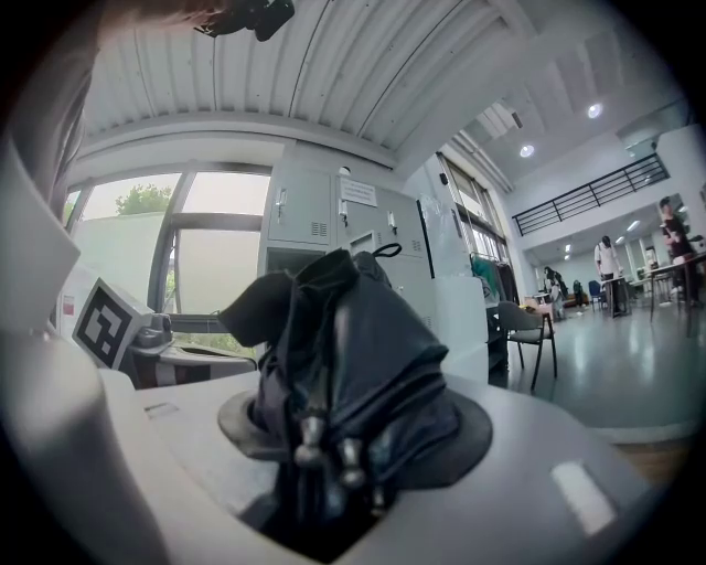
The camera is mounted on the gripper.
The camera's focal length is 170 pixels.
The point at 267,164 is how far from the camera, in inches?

55.0 inches

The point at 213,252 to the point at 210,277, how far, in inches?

8.5 inches

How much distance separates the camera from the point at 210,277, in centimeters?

111.3 centimeters

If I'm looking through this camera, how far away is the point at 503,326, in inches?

49.6 inches

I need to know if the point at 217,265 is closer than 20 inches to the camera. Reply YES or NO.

NO

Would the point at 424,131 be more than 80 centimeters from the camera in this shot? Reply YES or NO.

YES

